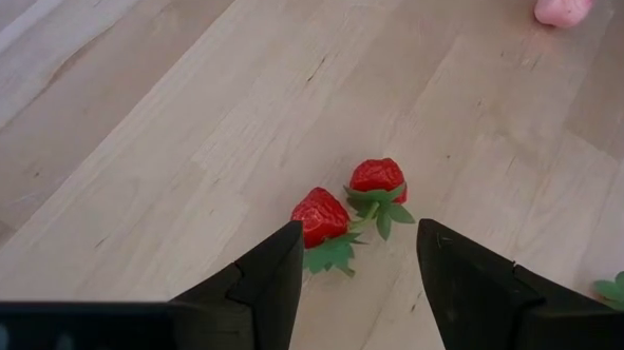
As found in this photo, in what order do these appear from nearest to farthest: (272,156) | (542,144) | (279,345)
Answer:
(279,345)
(272,156)
(542,144)

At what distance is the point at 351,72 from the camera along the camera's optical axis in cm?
22.4

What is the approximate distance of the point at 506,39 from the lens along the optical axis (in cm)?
24.5

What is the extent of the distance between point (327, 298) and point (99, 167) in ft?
0.475

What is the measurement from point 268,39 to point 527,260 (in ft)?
0.700

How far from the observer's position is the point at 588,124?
23.3cm

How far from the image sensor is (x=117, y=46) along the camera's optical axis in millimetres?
210

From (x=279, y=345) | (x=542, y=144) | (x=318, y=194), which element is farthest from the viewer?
(x=542, y=144)

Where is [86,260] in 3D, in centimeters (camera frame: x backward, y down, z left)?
(-17.7, 4.4, 11.6)

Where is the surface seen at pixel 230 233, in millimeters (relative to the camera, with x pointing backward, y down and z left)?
(-189, 32, 45)

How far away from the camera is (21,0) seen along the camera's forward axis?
0.694 feet

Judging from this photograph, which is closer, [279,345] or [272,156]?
[279,345]

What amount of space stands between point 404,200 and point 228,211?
0.097 metres

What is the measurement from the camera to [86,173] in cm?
18.9

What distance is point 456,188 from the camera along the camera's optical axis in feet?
0.688

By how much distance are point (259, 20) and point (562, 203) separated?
0.231m

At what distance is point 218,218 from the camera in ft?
0.624

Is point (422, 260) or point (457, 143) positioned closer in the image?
point (422, 260)

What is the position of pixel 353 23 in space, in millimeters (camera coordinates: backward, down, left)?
(-234, -104, -28)

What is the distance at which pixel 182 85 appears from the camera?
20.8 centimetres

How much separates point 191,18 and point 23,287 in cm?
17.7

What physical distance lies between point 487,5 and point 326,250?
221mm

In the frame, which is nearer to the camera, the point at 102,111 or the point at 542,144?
the point at 102,111
